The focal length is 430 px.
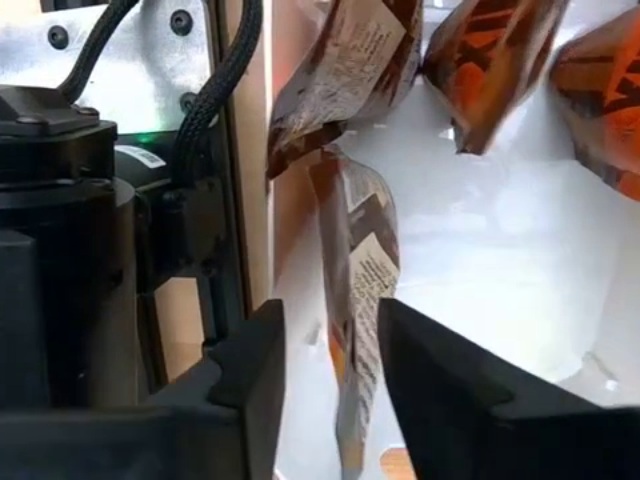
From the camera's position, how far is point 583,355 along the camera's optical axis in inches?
7.99

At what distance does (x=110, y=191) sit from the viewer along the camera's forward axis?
2.85 inches

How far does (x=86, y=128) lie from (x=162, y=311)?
153 mm

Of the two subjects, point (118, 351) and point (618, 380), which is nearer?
point (118, 351)

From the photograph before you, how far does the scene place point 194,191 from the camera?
14.0cm

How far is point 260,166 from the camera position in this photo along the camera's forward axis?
191 mm

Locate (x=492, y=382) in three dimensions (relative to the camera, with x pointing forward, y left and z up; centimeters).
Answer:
(6.5, -2.5, -2.1)

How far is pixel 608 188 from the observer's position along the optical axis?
0.181 m

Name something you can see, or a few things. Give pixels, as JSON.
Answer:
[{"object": "brown crinkled packet", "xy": [360, 287]}]

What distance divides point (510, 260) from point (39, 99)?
0.182 metres

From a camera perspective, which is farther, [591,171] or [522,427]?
[591,171]

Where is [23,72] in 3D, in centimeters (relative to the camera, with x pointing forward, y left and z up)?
(17.1, 12.5, 7.1)

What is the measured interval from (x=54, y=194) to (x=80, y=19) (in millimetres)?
139

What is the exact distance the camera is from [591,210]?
18.4 centimetres

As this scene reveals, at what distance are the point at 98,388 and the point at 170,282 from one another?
0.136 meters

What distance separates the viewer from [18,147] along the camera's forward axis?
0.066 metres

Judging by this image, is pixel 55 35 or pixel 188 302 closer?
pixel 55 35

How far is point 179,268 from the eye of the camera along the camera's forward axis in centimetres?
14.6
